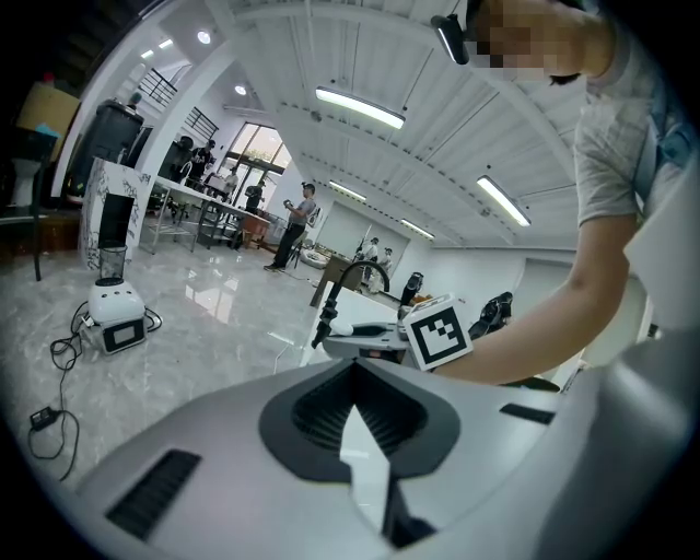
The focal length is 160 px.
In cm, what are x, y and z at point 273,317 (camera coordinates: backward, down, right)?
(-152.4, 38.7, -75.8)

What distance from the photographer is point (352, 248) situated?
452.3 cm

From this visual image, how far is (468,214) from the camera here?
3.128 m

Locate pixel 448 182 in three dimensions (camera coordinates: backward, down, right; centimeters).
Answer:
(-248.1, -175.1, 177.6)

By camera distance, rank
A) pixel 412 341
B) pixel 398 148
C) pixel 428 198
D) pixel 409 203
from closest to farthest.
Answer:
1. pixel 412 341
2. pixel 398 148
3. pixel 428 198
4. pixel 409 203

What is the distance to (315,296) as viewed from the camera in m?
2.248

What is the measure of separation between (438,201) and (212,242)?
15.820ft

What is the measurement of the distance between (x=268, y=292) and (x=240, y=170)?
19.732 ft

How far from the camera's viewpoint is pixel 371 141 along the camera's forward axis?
230.3 cm

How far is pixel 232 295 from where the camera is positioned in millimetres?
1456

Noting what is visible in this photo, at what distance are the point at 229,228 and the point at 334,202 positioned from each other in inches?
107.64

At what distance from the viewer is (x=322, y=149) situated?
10.841ft

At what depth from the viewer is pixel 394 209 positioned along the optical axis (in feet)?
14.131

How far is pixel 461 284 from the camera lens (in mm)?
3961

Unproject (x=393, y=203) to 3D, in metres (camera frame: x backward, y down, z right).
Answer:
(-4.191, -2.034, 1.154)

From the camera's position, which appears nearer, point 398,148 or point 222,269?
point 222,269

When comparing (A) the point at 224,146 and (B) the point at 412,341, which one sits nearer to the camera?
(B) the point at 412,341

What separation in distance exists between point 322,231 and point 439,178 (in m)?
3.109

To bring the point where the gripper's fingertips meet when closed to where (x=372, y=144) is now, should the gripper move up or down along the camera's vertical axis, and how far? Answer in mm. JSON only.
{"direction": "up", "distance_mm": 2306}

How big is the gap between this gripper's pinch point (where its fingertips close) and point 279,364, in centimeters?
115.4

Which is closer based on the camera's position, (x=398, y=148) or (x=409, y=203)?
(x=398, y=148)

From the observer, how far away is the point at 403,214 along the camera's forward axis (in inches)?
170.82

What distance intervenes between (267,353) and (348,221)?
400.3 centimetres

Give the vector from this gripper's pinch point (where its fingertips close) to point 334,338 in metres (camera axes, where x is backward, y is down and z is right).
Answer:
(-0.113, 0.031, -0.031)

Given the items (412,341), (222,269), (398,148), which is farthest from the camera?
(398,148)

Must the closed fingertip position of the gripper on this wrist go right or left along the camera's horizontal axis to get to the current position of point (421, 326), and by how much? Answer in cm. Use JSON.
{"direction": "right", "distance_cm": 7.0}

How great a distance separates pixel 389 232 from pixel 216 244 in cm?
412.4
